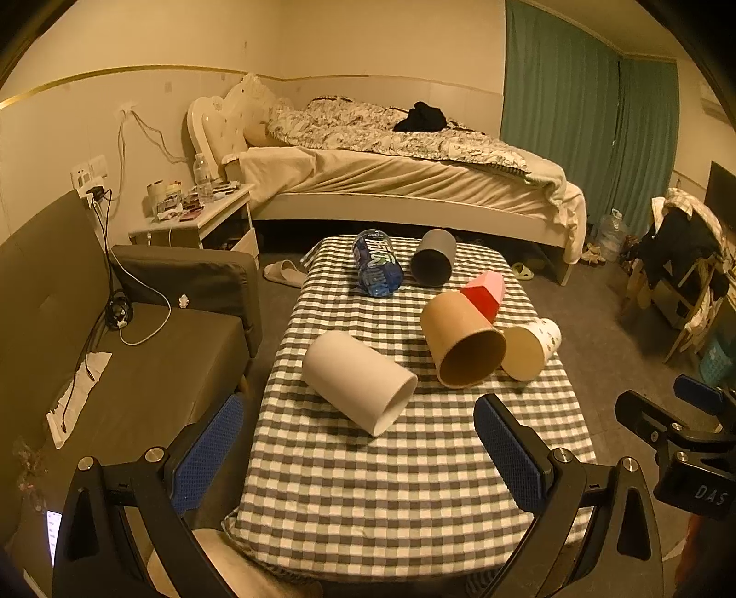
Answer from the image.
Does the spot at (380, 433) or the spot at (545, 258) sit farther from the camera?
The spot at (545, 258)
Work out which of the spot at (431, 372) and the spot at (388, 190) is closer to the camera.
The spot at (431, 372)
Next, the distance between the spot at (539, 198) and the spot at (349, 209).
37.6 in
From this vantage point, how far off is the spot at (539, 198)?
43.6 in
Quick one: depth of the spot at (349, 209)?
49.9 in
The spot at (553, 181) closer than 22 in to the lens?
No
